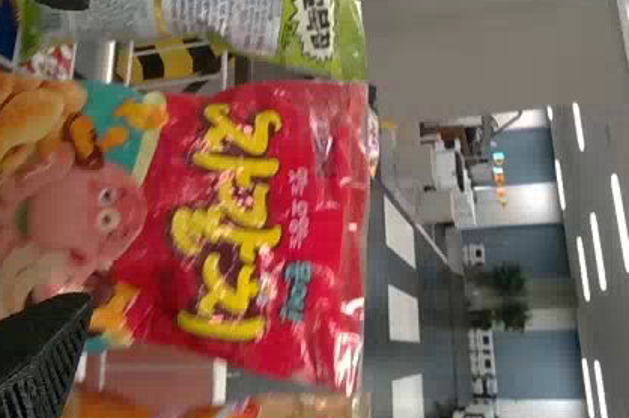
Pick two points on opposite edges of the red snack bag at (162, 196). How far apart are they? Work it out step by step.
Actual size ≈ 12.8 cm
Opposite edges: (151, 340), (170, 94)
Apparent size = √((170 - 151)² + (340 - 94)²) = 247 px
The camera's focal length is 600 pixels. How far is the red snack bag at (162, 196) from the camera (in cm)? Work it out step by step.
Distance = focal length × actual size / apparent size = 600 × 12.8 / 247 = 31.1 cm
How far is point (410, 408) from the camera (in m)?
6.243
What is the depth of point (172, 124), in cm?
31.0
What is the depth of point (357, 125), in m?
0.356
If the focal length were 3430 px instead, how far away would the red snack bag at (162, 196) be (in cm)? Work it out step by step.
Distance = focal length × actual size / apparent size = 3430 × 12.8 / 247 = 177.7 cm
